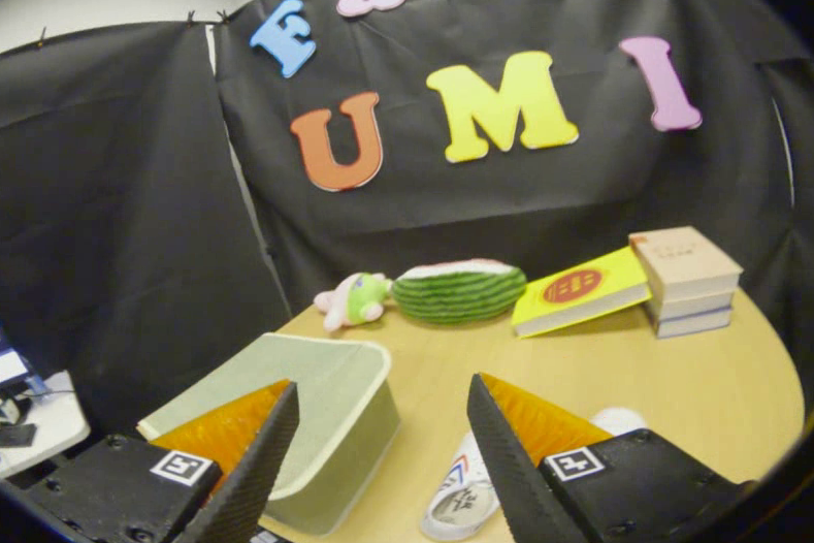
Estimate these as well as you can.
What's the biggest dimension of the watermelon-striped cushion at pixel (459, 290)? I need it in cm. 29.6 centimetres
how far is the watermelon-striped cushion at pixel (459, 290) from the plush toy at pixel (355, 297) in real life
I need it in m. 0.255 metres
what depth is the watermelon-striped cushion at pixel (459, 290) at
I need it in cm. 66.6 centimetres
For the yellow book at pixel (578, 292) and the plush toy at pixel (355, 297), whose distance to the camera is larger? The plush toy
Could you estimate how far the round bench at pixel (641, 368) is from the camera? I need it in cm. 38.7 centimetres
